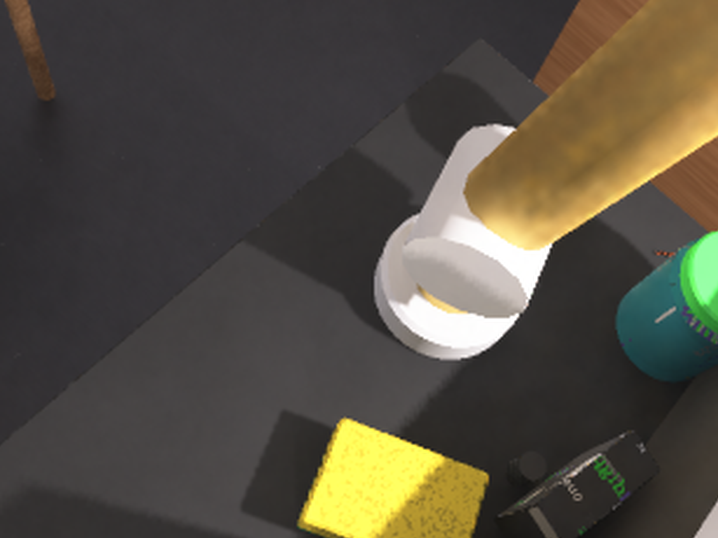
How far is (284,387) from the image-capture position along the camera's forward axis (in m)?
0.530

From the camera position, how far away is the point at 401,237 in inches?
21.53

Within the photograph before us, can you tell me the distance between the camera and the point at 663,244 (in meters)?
0.620

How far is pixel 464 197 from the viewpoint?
43.8 centimetres

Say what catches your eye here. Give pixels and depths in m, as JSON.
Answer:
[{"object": "sponge", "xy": [394, 499], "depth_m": 0.472}]

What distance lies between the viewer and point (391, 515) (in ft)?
1.536

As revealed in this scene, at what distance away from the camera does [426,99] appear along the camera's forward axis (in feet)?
2.098

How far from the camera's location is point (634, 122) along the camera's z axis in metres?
0.310

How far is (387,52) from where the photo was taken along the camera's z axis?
5.107 ft
